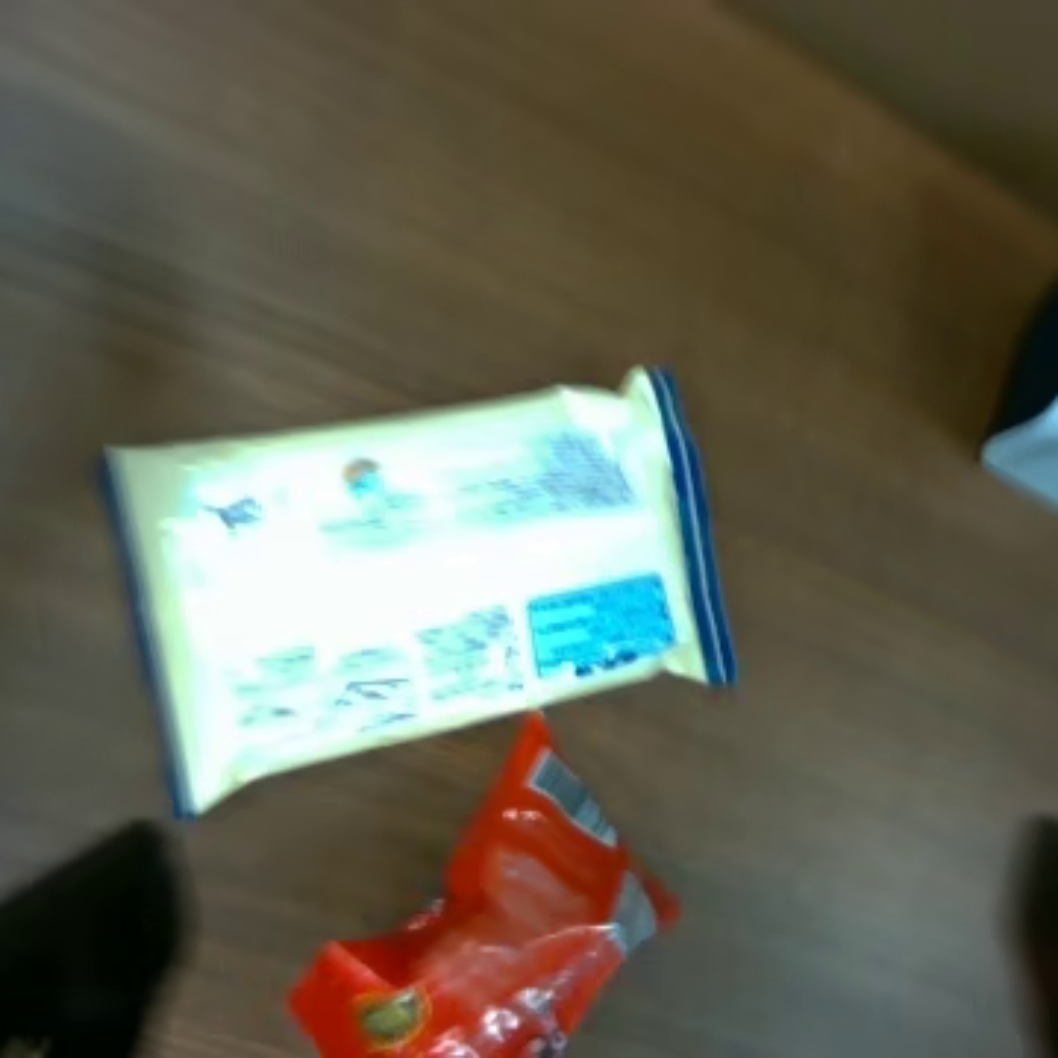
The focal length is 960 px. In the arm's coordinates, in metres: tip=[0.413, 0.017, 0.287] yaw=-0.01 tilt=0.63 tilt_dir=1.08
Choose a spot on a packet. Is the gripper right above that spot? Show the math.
Packet: pixel (424, 571)
Where the gripper would land: (356, 680)
Offset right in the image ≈ 0.025 m
Offset up in the image ≈ 0.041 m
Image right, in the arm's axes = (cos(yaw), sin(yaw)) = (cos(-0.01), sin(-0.01)) = (1.000, -0.010)
Image up, in the arm's axes = (-sin(yaw), cos(yaw)) = (0.010, 1.000)
Move = offset right × image right + offset up × image up = 0.025 × (1.000, -0.010) + 0.041 × (0.010, 1.000) = (0.025, 0.041) m
New position = tip + move = (0.413, 0.017) + (0.025, 0.041) = (0.438, 0.058) m
Length of the move = √(0.025² + 0.041²) = 0.048 m
Lined up (within 0.02 m)? 0.048 ≥ 0.02, so no
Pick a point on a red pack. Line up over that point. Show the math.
Red pack: pixel (468, 985)
Where the gripper would land: (356, 680)
Offset right in the image ≈ 0.039 m
Offset up in the image ≈ -0.106 m
Image right, in the arm's axes = (cos(yaw), sin(yaw)) = (cos(-0.01), sin(-0.01)) = (1.000, -0.010)
Image up, in the arm's axes = (-sin(yaw), cos(yaw)) = (0.010, 1.000)
Move = offset right × image right + offset up × image up = 0.039 × (1.000, -0.010) + (-0.106) × (0.010, 1.000) = (0.038, -0.106) m
New position = tip + move = (0.413, 0.017) + (0.038, -0.106) = (0.451, -0.089) m
Length of the move = √(0.038² + (-0.106)²) = 0.113 m
Already lined up (within 0.02 m)? 0.113 ≥ 0.02, so no
